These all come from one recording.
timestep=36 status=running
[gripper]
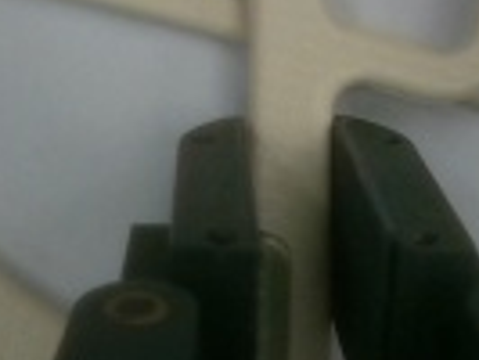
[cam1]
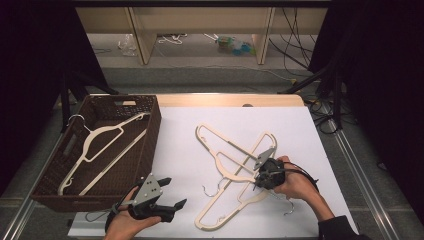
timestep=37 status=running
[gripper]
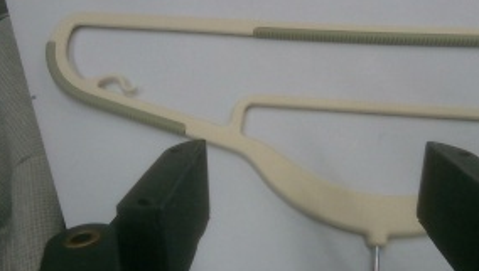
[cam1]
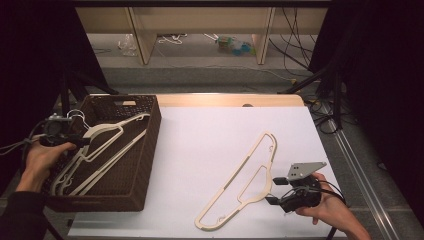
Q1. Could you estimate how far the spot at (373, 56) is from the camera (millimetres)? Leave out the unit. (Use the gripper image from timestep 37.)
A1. 207

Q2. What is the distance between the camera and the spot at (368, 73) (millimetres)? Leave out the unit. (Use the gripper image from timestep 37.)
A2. 202

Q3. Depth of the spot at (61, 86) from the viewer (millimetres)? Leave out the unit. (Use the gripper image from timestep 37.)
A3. 236

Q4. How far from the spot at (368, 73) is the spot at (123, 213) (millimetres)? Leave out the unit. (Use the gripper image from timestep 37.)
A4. 170

